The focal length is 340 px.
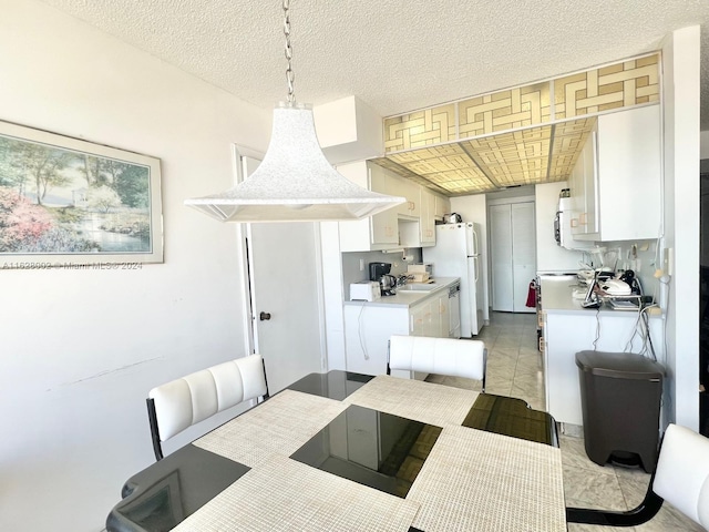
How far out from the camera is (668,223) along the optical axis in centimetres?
195

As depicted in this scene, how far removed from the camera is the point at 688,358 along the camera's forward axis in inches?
72.7

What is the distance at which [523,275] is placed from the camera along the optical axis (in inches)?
246

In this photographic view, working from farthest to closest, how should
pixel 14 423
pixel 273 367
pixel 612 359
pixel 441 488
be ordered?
pixel 273 367 > pixel 612 359 > pixel 14 423 > pixel 441 488

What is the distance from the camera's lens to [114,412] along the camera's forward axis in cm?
170

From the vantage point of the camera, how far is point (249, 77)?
7.21 feet

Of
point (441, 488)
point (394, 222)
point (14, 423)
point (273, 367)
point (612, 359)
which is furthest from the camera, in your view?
point (394, 222)

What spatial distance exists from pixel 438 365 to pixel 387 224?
1.82 meters

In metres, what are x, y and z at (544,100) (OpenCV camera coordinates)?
(1.30, -1.13, 2.36)

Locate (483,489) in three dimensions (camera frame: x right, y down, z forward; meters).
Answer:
(0.34, 0.59, 0.91)

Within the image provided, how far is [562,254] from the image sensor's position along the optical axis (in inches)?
200

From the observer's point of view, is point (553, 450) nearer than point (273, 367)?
Yes

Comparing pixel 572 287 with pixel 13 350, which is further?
pixel 572 287

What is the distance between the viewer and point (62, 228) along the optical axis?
60.0 inches

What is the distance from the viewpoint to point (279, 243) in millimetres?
2752

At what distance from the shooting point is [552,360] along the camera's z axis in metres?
2.44

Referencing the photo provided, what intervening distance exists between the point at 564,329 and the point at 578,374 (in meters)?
0.30

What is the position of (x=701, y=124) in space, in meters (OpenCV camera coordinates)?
(3.27, -1.33, 3.25)

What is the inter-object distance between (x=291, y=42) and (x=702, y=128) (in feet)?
13.1

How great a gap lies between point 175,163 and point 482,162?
2711mm

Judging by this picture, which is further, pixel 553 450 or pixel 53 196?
pixel 53 196

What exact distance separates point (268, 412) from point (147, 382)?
88 cm

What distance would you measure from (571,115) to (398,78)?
46.3 inches
